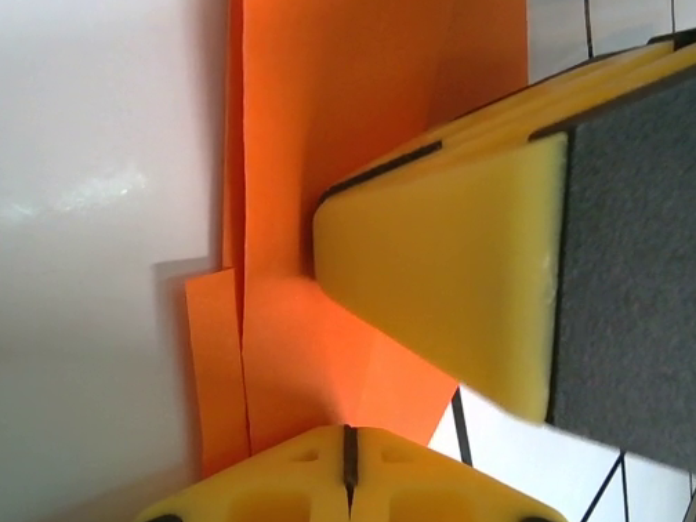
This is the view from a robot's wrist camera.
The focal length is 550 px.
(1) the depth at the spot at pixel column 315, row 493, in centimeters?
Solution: Looks like 7.0 centimeters.
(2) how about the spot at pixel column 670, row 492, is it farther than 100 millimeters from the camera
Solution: yes
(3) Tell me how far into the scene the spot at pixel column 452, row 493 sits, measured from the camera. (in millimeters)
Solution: It's 71 millimeters away.
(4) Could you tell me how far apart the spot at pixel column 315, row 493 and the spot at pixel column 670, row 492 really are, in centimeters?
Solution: I get 28.0 centimeters.
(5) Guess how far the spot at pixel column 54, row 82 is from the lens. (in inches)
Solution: 2.5 inches or so.
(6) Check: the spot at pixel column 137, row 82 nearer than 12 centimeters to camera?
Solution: yes
